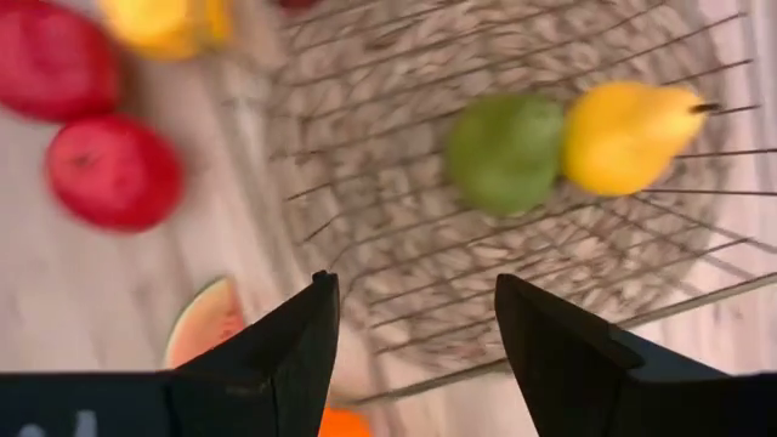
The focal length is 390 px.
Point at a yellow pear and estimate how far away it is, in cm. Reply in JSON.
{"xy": [625, 134], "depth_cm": 23.4}
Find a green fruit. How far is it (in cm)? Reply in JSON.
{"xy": [504, 153], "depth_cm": 22.8}
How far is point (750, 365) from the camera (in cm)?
35.9
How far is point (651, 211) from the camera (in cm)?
32.2
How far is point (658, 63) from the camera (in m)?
0.307
